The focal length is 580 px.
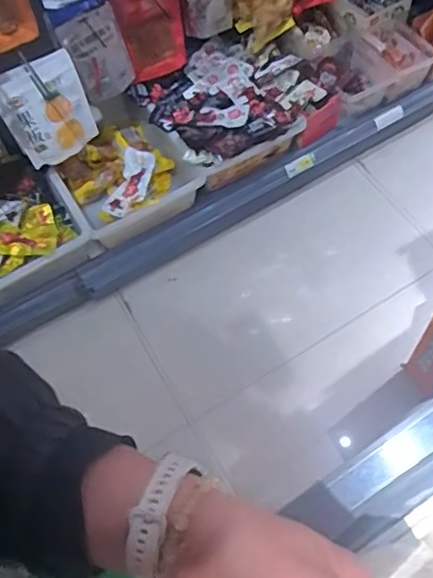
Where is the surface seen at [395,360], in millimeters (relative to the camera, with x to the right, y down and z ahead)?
(425, 167, 1393)

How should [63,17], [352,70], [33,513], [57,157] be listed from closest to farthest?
[33,513] → [63,17] → [57,157] → [352,70]

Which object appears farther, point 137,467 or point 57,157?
point 57,157

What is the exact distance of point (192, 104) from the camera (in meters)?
1.44

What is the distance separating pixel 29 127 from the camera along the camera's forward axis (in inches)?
47.51

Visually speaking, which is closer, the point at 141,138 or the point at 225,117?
the point at 225,117

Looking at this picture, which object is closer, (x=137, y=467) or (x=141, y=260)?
(x=137, y=467)

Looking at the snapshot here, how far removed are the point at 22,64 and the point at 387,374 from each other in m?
1.03

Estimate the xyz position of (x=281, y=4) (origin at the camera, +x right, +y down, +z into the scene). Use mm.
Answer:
(154, -673, 1326)

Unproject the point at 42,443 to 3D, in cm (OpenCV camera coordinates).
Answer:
(-9.8, 8.6, 33.9)

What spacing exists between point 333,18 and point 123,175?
72.9 centimetres

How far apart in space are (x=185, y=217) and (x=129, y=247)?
0.511 feet

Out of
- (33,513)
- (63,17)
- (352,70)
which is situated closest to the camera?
(33,513)

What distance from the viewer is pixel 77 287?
1433mm

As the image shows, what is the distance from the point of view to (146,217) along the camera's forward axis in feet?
4.49

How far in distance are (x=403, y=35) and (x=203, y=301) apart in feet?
2.96

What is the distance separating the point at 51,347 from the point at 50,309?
0.09m

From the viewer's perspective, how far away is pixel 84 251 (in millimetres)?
1348

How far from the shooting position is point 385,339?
4.690ft

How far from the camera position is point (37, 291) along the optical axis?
1373 millimetres

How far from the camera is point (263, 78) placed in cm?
141.0

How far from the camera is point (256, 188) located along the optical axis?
1.50 meters

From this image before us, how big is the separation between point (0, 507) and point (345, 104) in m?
1.33
